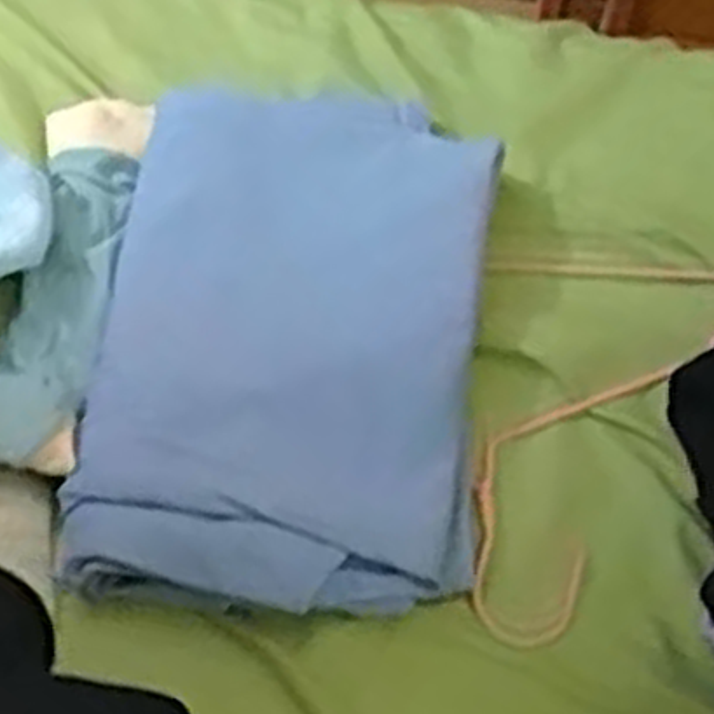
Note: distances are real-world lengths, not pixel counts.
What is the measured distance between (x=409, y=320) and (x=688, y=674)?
19.7 centimetres

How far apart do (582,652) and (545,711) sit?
31 mm

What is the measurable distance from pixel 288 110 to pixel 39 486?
22.2cm

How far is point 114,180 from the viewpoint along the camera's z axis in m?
0.656

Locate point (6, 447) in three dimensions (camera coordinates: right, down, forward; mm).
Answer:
(-148, 38, 564)

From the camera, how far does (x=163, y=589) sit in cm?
54.2

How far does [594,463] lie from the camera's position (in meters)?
0.609

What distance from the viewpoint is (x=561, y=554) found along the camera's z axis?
576 millimetres

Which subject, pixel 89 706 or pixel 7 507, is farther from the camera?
pixel 7 507

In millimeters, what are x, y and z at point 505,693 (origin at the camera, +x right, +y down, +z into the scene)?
(61, 140, 546)

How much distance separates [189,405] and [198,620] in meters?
0.095

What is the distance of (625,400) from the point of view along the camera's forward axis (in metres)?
0.614

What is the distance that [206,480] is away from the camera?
21.77 inches

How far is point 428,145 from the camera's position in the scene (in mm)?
644

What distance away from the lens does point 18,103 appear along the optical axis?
694 millimetres

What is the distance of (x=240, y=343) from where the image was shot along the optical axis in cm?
61.0

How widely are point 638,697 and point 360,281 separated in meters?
0.222

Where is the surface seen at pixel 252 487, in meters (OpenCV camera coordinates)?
(-0.043, 0.054, 0.550)

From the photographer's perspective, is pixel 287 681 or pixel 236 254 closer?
pixel 287 681

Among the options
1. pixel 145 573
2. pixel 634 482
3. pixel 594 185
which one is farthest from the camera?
pixel 594 185

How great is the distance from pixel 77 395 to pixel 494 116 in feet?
0.832

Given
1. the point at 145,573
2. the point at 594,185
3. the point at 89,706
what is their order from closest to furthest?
the point at 89,706, the point at 145,573, the point at 594,185

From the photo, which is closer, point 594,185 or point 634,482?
point 634,482
